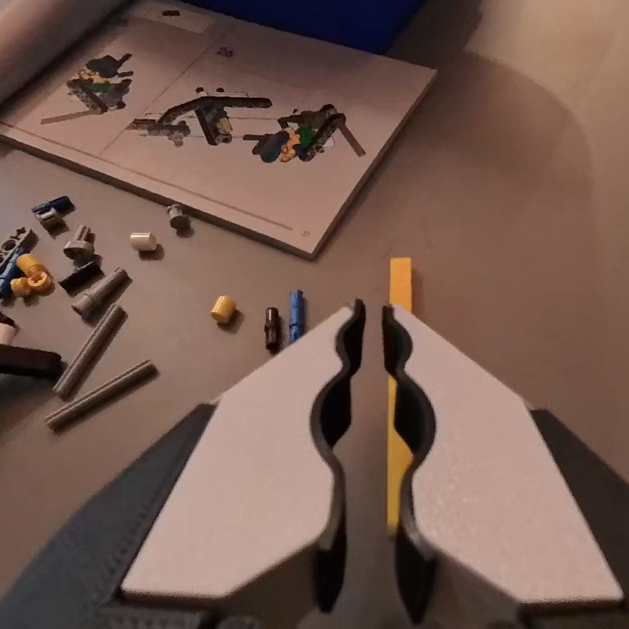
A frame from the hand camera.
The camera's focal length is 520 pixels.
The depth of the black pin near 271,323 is 19.5cm.
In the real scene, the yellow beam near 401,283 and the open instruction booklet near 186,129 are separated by 13.8cm, point to point.
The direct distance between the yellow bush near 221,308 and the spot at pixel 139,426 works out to 5.0cm.
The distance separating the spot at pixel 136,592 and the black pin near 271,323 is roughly 13.4cm.
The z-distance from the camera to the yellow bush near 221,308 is 20.0cm.
